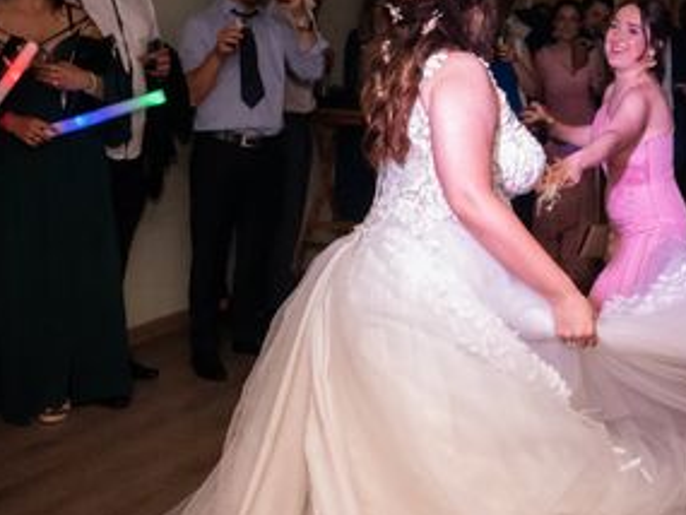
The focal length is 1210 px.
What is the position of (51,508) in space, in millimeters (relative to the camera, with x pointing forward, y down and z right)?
(3699, 728, -839)

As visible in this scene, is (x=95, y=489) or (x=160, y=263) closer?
(x=95, y=489)

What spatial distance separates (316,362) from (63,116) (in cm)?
214

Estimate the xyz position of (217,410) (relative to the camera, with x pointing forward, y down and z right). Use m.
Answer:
(4.66, 0.57, -0.46)

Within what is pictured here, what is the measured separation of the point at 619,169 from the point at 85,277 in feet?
6.33

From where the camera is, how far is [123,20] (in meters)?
4.70

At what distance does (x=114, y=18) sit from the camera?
4.67 meters

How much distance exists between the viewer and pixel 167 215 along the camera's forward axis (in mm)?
5784

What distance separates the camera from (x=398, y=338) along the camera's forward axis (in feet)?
7.91

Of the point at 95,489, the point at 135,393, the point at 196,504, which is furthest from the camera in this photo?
the point at 135,393

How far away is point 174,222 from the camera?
5.84 metres

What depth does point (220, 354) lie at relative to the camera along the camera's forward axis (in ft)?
17.5

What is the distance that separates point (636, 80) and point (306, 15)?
1813 mm

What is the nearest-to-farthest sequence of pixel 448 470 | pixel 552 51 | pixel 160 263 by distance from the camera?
pixel 448 470 → pixel 160 263 → pixel 552 51

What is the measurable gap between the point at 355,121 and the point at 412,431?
3.92m

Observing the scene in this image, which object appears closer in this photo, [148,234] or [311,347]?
[311,347]

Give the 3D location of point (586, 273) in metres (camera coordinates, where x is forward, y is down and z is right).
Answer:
(7.04, 0.09, 1.43)

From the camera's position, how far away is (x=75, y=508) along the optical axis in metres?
3.70

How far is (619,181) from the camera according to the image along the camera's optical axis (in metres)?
3.83

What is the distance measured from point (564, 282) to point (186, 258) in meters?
3.80

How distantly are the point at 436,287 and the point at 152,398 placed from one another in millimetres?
2545

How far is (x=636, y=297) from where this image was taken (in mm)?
3144

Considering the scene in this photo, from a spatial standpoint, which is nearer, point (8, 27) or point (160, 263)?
point (8, 27)
